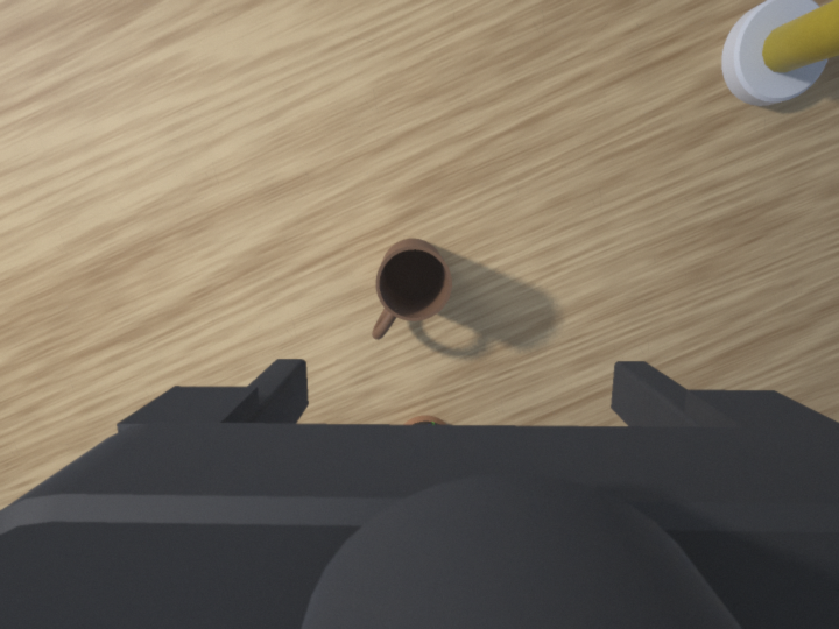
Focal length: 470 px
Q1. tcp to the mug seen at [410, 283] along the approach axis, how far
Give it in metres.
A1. 0.324 m

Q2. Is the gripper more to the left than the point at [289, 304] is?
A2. No

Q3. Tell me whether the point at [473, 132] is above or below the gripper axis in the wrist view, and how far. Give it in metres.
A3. 0.138 m up

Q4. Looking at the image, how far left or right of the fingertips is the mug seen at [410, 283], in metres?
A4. 0.030 m to the left

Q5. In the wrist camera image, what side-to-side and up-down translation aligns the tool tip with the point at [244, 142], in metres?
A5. 0.190 m to the left, 0.128 m up

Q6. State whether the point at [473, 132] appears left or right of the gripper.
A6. Right

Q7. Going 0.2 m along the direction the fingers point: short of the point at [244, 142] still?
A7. Yes

